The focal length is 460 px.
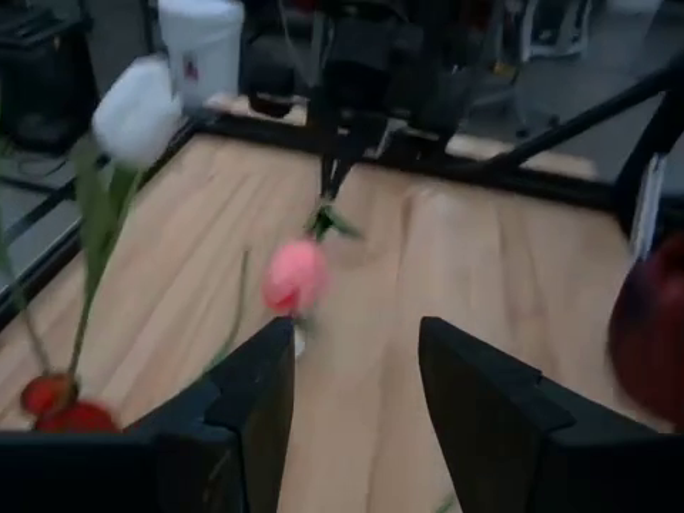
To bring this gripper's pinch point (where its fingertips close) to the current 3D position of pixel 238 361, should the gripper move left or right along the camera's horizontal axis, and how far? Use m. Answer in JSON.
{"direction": "left", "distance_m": 0.023}

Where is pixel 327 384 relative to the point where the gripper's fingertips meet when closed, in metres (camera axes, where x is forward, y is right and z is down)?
(0.345, -0.020, 0.106)

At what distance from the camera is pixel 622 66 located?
14.596 ft

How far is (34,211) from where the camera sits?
1884 millimetres

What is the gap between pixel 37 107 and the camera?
215.3 centimetres

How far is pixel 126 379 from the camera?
0.428m

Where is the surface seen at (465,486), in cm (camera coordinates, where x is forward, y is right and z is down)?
(8.4, 2.2, 4.2)

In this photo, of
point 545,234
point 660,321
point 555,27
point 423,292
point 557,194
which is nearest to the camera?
point 660,321

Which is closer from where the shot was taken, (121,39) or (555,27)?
(555,27)

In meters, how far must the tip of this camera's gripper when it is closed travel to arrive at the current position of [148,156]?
0.158

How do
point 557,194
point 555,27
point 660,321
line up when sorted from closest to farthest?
1. point 660,321
2. point 557,194
3. point 555,27

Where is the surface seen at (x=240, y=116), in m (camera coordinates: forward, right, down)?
(0.852, -0.191, -0.261)

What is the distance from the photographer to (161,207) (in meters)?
0.640

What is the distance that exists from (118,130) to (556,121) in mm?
3584

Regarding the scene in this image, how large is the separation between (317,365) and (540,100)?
3.668 meters

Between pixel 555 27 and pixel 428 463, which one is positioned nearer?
pixel 428 463

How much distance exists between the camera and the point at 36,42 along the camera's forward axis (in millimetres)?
1970

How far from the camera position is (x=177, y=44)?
245.7 centimetres

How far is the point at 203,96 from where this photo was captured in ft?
8.567

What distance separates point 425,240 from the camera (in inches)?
25.85

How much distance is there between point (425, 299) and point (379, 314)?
0.066m

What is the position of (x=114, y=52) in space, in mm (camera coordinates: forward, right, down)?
(3124, -1582, -1422)

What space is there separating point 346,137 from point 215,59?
240.6 centimetres

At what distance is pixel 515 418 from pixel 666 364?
0.070 m

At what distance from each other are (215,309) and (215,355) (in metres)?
0.064

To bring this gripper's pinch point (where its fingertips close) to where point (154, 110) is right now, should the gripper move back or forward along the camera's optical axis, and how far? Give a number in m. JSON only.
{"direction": "forward", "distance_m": 0.097}
